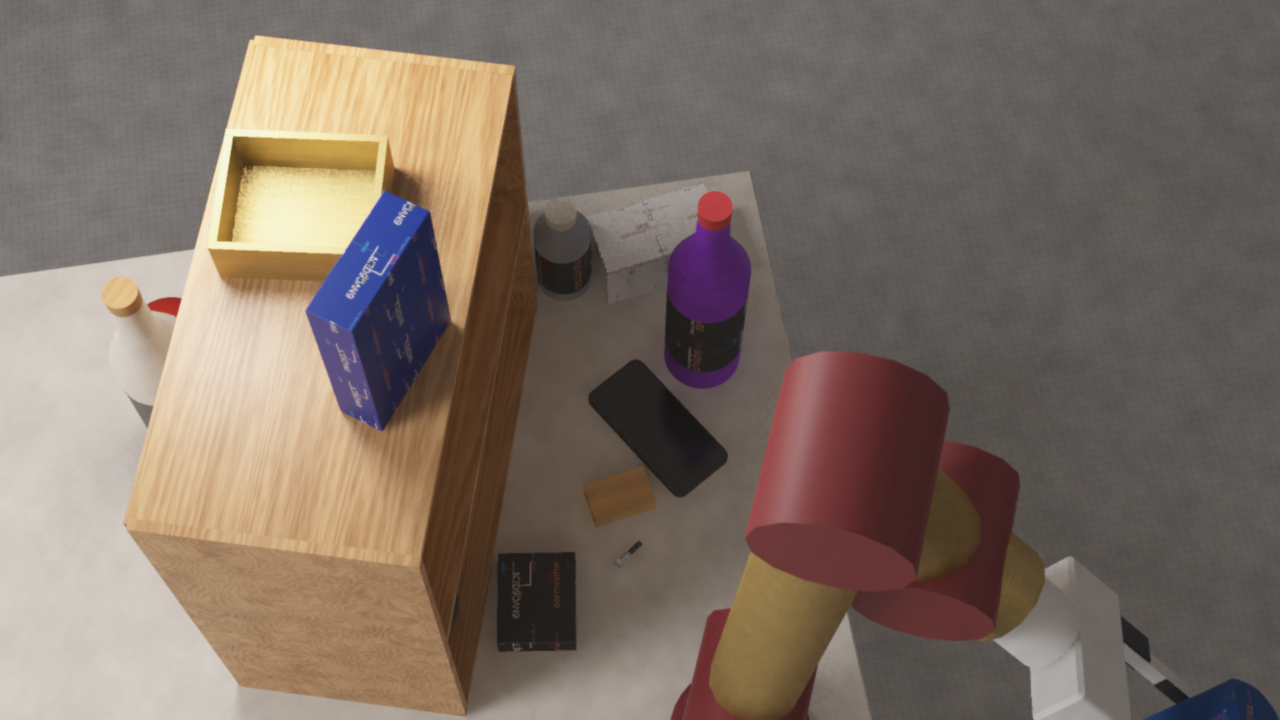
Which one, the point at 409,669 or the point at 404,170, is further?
the point at 409,669

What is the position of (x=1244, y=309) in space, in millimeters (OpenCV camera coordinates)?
(912, -76, 2813)

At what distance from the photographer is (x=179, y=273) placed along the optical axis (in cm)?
190.1

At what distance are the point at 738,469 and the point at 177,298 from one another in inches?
22.53

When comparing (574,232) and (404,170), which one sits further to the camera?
(574,232)

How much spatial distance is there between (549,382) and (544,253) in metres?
0.133

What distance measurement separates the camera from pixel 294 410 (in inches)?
53.90

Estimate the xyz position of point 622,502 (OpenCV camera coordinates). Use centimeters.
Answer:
(-1.7, 13.6, 177.9)

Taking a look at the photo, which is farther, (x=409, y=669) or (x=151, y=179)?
(x=151, y=179)

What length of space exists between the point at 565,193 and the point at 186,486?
5.242 ft

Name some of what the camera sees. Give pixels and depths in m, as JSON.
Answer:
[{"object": "block", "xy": [619, 496], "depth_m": 1.781}, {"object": "tray", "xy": [293, 201], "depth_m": 1.439}]

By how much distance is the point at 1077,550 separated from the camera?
265.2 cm

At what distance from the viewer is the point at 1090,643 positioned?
1297 mm

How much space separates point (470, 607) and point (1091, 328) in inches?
54.00

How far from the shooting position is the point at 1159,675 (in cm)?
139.1

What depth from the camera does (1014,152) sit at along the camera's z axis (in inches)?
115.17

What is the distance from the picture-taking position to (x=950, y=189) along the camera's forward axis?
2.897m

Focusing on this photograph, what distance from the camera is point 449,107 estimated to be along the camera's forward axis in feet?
4.851
